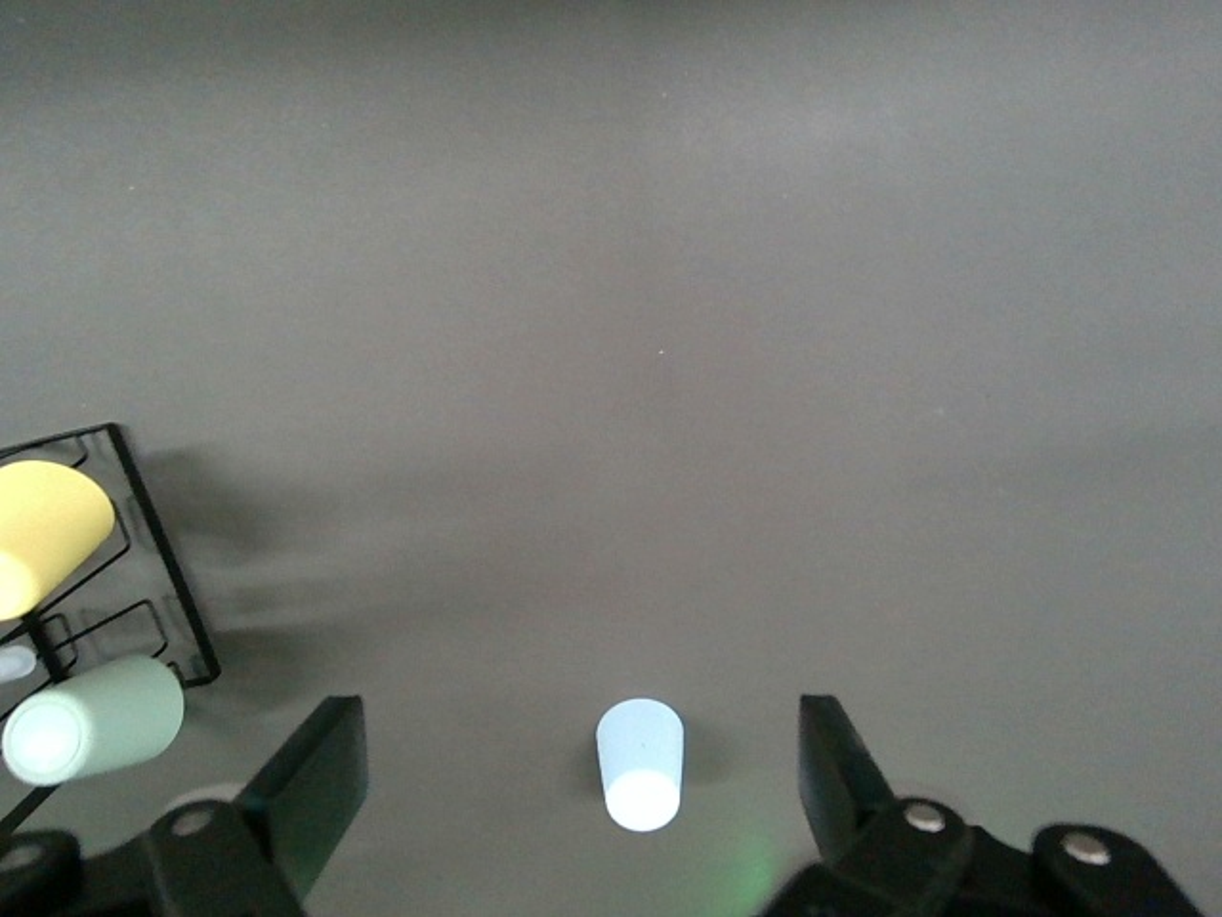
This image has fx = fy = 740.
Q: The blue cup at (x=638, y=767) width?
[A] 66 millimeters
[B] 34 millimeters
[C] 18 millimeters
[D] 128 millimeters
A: [A]
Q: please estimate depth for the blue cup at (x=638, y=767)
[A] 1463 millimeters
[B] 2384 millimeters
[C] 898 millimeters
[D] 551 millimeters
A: [D]
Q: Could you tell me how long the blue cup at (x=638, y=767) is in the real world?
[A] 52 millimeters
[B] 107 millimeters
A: [B]
